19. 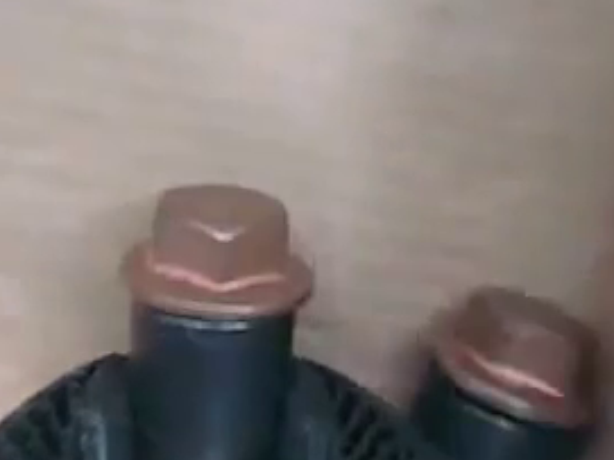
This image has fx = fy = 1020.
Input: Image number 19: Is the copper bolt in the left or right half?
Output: Right.
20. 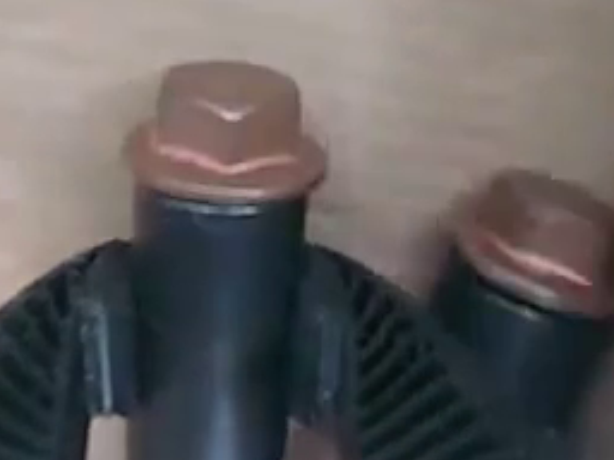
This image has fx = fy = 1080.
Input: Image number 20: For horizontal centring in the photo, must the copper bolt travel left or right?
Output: Left.
